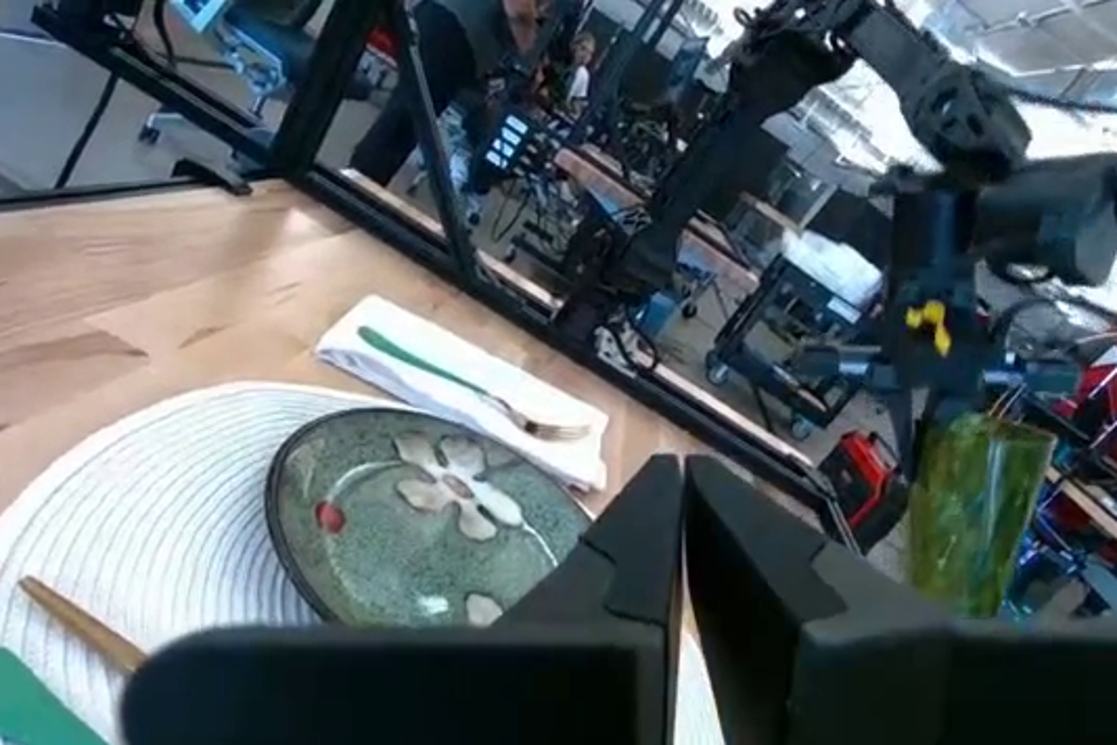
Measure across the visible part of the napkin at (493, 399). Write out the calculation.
Physical span ≈ 23.8 cm
Edges: (340, 322), (600, 453)
Span in pixels = √((600 - 340)² + (453 - 322)²) = 291 px
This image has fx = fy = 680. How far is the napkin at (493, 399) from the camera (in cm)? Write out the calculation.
Distance = focal length × physical span / span in pixels = 680 × 23.8 / 291 = 55.6 cm
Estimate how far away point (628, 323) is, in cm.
80.0
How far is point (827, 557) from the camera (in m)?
0.07
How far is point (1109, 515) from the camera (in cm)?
309.4
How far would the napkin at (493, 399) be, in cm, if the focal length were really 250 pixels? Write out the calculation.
Distance = focal length × physical span / span in pixels = 250 × 23.8 / 291 = 20.4 cm
